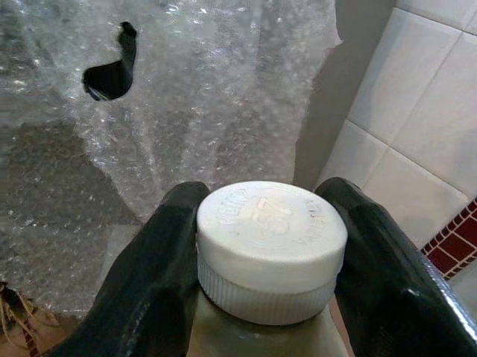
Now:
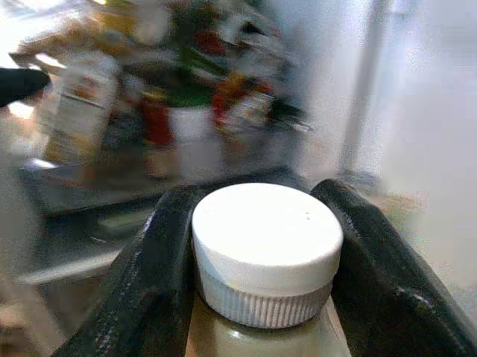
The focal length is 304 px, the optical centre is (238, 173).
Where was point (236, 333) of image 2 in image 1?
moved
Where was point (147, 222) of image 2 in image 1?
on the gripper
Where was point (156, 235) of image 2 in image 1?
on the gripper
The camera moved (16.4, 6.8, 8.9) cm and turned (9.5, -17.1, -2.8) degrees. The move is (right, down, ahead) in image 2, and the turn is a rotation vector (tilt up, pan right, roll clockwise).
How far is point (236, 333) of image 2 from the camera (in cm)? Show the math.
Same point in image 1: it moved, so can't triangulate
Depth by eye ≈ 6.6 cm
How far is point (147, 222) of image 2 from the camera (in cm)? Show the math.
Same point in image 1: it moves with the camera, so can't triangulate
Depth by eye ≈ 7.0 cm
